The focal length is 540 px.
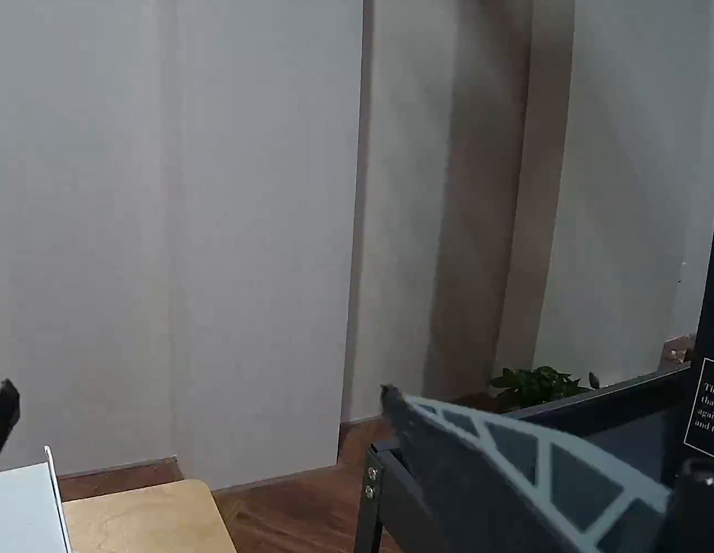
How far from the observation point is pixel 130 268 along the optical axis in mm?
1457

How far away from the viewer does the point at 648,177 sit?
215.4 centimetres

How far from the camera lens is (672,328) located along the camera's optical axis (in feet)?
9.71

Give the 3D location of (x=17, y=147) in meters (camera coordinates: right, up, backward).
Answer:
(-0.852, 0.333, -1.207)

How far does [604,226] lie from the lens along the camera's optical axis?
2096mm

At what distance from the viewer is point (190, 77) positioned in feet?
3.97

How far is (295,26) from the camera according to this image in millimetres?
1308

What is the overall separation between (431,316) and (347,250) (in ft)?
2.03

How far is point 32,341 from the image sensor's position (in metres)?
1.37

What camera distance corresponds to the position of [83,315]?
1.43 metres

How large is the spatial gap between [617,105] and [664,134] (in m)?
0.33

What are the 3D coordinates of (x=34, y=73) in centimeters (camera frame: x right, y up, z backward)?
(-78.8, 51.7, -117.7)

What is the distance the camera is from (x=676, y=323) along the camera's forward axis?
116.81 inches

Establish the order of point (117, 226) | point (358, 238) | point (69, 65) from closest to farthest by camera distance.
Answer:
point (69, 65) → point (117, 226) → point (358, 238)

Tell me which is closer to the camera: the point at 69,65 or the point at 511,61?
the point at 69,65

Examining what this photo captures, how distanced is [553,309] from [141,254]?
4.787 ft

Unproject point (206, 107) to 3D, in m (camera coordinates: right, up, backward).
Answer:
(-0.348, 0.412, -1.252)

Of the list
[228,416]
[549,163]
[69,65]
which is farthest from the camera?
[549,163]

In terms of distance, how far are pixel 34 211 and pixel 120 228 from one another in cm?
24.1

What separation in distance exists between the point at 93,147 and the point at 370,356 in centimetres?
118.4

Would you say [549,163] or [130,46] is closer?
[130,46]

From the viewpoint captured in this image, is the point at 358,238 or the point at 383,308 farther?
the point at 383,308

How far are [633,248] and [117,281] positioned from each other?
190.7cm
